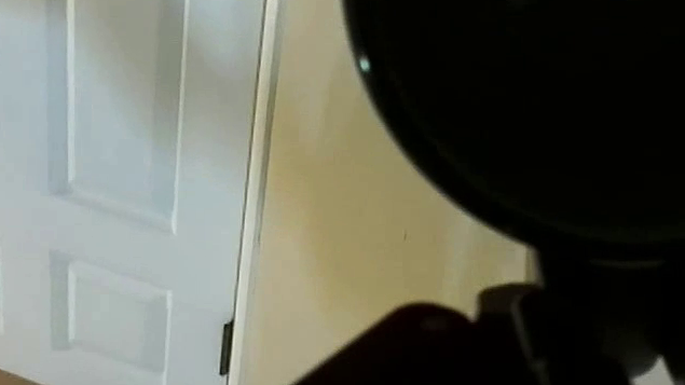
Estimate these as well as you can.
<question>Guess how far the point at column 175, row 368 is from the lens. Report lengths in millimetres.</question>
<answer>1177 millimeters.</answer>
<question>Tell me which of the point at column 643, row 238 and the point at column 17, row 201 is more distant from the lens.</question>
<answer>The point at column 17, row 201.</answer>
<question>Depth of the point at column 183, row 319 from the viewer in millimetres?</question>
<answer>1150 millimeters.</answer>
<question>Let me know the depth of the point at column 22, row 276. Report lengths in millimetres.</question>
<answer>1257 millimeters.</answer>
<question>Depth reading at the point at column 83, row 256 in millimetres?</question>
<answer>1201 millimeters.</answer>
